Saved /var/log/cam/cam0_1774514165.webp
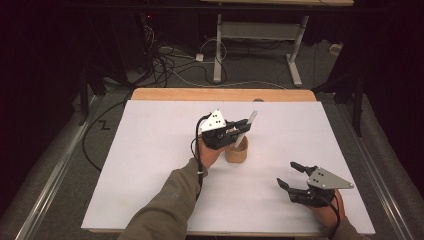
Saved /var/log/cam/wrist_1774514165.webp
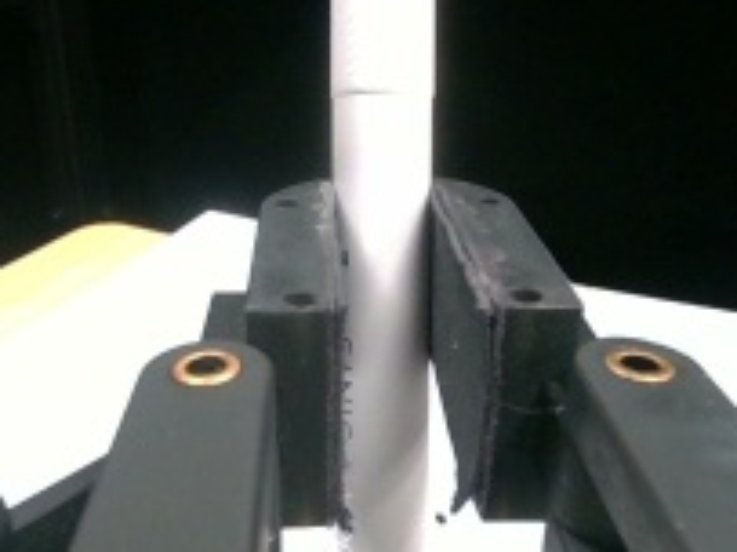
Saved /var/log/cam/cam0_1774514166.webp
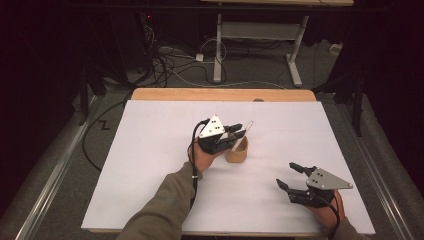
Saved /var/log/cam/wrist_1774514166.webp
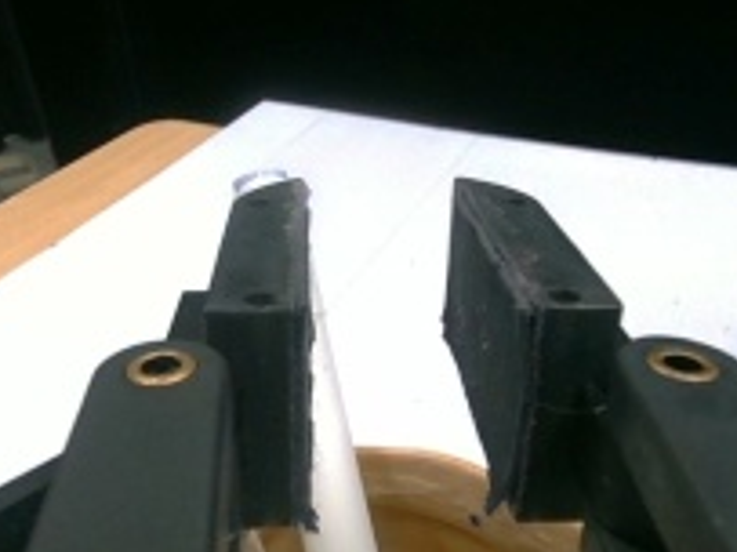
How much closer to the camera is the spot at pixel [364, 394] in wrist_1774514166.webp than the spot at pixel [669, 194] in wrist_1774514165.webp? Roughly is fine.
48 centimeters
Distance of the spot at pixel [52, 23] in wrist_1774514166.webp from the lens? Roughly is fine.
121 centimeters
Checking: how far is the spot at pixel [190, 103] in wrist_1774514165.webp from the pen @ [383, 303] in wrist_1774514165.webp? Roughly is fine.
110 centimeters
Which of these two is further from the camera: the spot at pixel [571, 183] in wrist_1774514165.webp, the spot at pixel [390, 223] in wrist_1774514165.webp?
The spot at pixel [571, 183] in wrist_1774514165.webp
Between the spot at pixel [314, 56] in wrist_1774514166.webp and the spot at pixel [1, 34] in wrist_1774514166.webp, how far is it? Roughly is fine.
136 centimeters
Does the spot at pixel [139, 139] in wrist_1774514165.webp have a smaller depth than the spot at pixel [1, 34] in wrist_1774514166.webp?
Yes
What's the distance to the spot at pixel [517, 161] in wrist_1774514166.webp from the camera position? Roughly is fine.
45 centimeters
